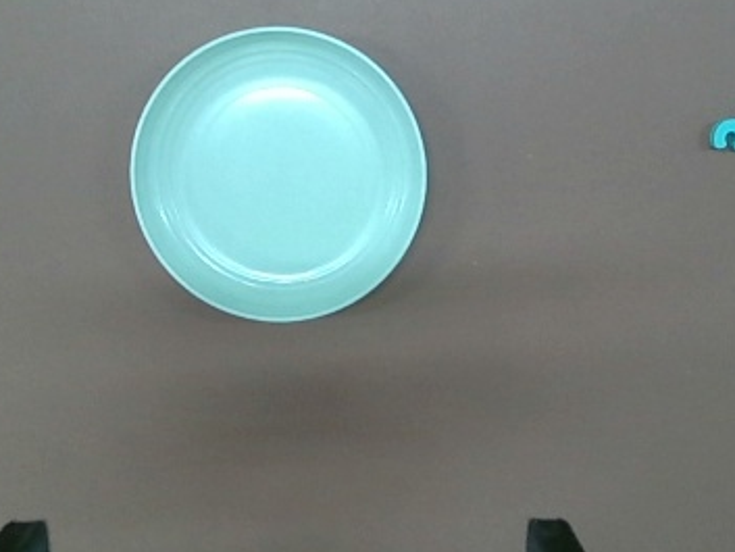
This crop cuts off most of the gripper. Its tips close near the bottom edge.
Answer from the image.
1. Where does the green plate located at (277, 148) sit laterally compared with the fingertips? Measure in inches.
Left 1.3 inches.
2. image from the wrist: is it up or down to get on the green plate located at (277, 148)
Up.
3. The green plate located at (277, 148): still ahead of the fingertips after they advance 34 inches in the direction they face? True or false?
False.
